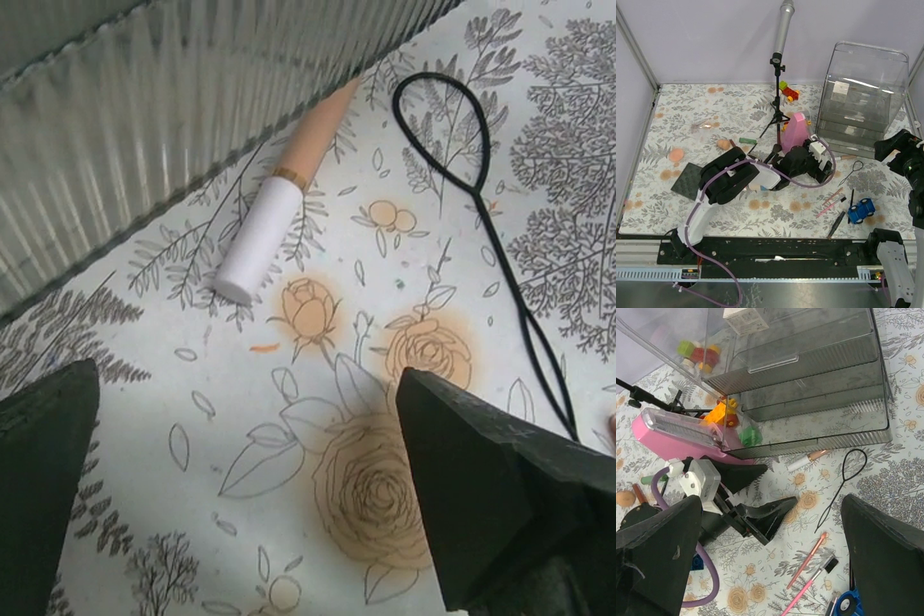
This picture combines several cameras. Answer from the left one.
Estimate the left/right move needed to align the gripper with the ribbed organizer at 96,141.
Something like 0.8 in to the left.
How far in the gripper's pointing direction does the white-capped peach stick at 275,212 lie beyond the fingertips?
1.9 in from the fingertips.
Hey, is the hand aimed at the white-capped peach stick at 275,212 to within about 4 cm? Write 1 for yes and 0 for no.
1
